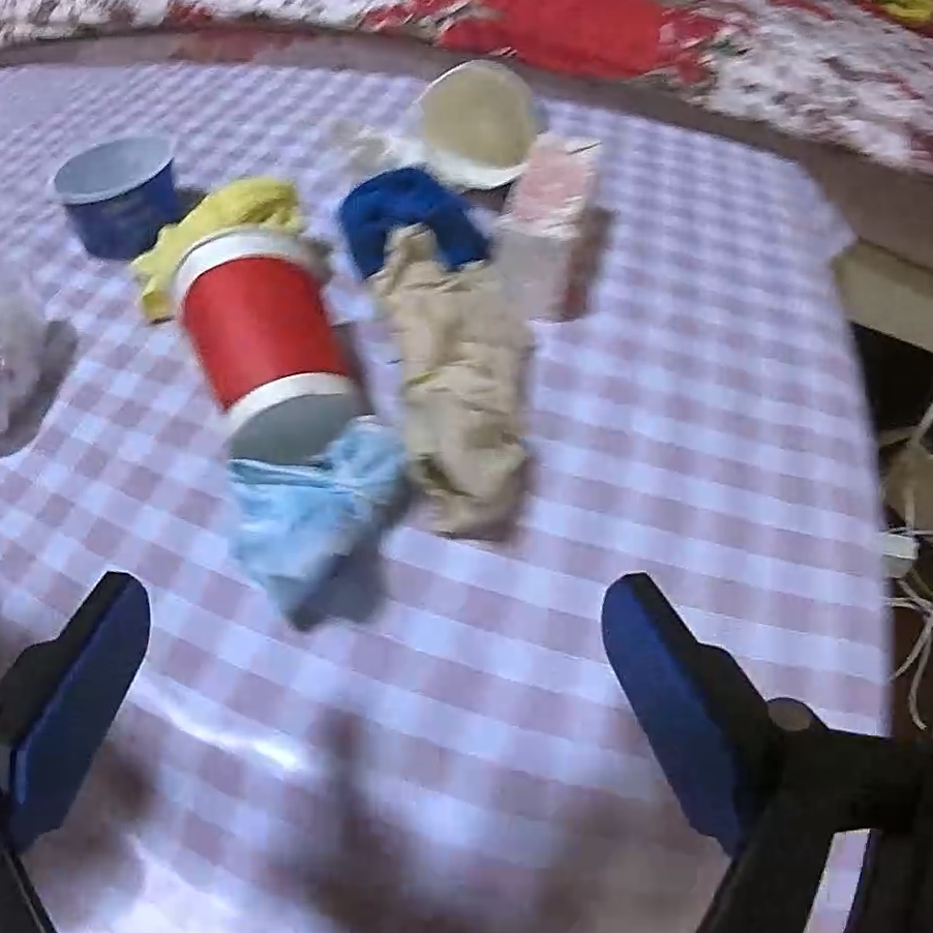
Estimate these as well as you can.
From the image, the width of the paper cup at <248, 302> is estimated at 50 millimeters.
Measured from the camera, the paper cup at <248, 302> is 227 millimeters away.
